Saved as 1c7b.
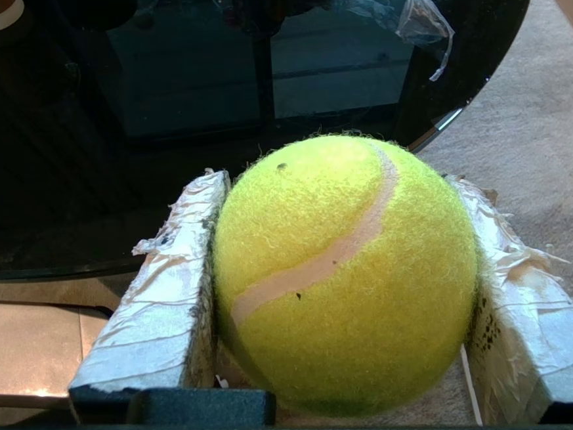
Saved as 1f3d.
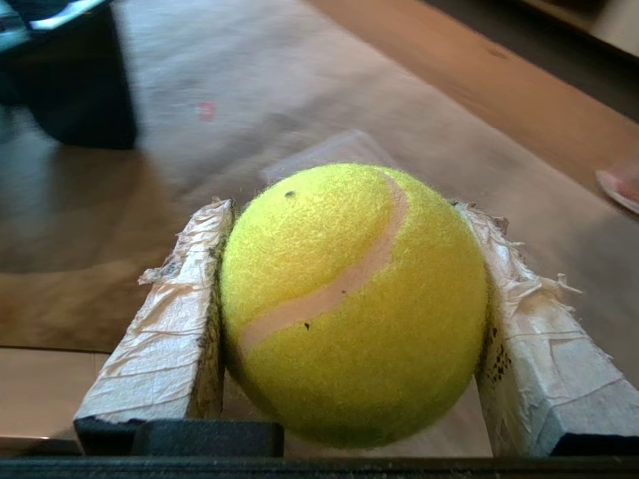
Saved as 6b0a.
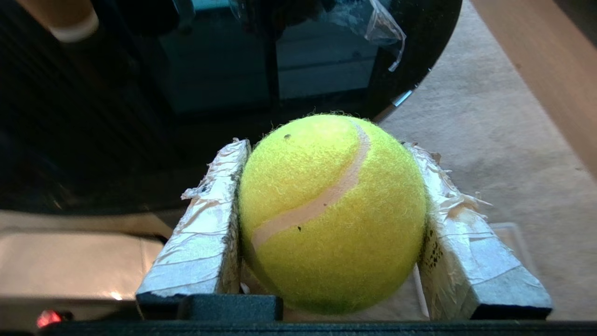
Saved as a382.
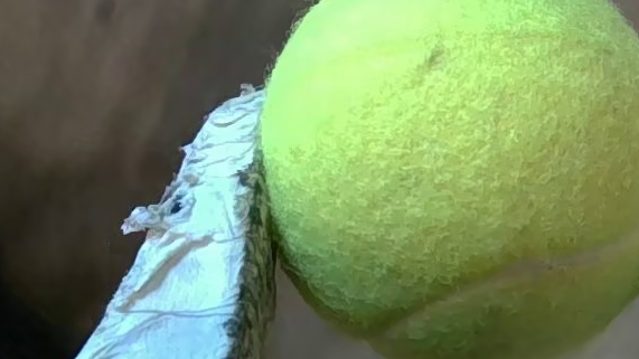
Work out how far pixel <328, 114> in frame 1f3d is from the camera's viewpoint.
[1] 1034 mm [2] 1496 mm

[1]

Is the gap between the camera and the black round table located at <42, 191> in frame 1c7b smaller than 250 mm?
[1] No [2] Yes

[1]

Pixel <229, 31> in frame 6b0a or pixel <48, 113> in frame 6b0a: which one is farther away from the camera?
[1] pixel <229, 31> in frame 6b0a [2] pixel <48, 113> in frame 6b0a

[1]

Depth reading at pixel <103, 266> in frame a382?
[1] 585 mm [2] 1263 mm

[1]

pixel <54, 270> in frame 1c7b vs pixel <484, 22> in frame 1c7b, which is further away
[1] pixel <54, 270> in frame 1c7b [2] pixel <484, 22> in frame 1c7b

[2]

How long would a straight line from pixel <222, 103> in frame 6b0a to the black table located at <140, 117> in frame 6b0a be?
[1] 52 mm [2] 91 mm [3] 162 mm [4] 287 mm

[2]

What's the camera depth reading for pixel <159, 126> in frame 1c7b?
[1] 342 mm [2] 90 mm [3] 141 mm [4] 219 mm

[1]

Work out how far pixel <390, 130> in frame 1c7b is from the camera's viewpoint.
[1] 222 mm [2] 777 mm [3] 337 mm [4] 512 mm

[3]

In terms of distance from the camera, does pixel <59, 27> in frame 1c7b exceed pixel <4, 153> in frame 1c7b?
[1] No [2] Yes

[2]

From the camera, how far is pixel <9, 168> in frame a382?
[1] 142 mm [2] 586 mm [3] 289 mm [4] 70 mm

[2]

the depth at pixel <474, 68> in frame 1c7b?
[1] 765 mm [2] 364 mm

[2]

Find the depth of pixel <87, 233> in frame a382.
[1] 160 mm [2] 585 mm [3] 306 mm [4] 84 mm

[2]

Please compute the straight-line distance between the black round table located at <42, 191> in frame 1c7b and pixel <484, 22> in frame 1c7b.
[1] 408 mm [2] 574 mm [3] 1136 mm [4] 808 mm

[1]

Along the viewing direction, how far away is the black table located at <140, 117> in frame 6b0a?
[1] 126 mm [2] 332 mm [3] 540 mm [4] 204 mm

[2]

